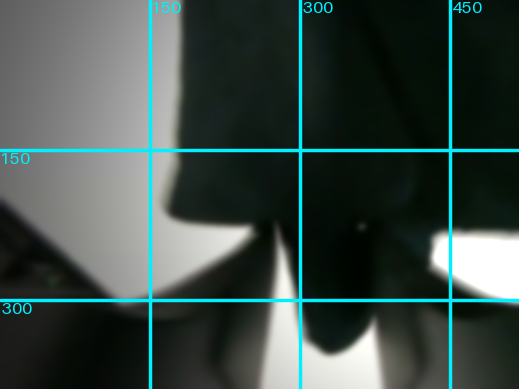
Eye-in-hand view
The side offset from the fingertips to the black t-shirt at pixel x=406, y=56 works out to 3.3 cm to the right.
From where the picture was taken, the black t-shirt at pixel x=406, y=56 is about 15.9 cm away.
